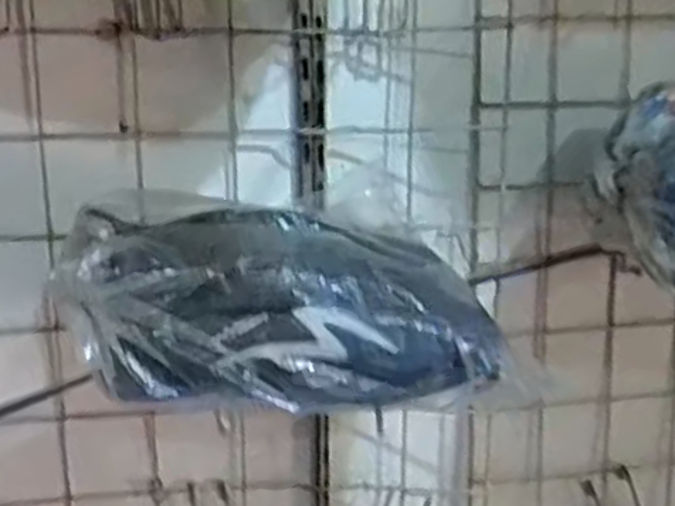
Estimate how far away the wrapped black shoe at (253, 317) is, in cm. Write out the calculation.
Edge pixels: (51, 290), (493, 320)
True size across the view ≈ 21.6 cm
Apparent size = √((493 − 51)² + (320 − 290)²) = 443 px
Focal length ≈ 900 px
Distance from the camera = focal length × true size / apparent size = 900 × 21.6 / 443 = 43.9 cm
